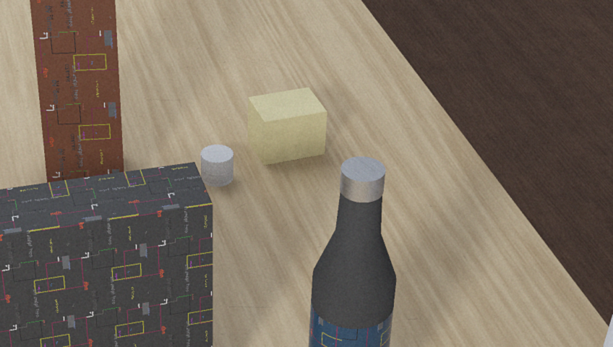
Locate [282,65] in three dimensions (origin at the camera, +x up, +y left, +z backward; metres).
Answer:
(0.123, 0.028, -1.402)

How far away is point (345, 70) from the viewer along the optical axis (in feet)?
4.589

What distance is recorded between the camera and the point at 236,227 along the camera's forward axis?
1148mm

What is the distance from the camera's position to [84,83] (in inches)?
43.49

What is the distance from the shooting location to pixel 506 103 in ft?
8.711

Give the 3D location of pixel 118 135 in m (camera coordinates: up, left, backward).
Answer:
(0.035, 0.174, -1.141)

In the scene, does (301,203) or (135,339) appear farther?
(301,203)

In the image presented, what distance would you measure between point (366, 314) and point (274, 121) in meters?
0.385

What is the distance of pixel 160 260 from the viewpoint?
0.871 metres

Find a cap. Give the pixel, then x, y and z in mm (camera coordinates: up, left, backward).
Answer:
[217, 165], at (7, 86, -1187)

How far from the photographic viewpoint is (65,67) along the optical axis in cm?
109.3

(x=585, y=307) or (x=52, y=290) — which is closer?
(x=52, y=290)

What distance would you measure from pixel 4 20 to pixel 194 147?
0.356 m

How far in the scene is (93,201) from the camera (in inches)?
33.56

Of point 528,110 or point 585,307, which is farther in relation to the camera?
point 528,110

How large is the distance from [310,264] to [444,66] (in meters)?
1.729

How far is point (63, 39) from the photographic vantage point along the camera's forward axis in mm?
1076

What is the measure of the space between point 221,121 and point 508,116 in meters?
1.410
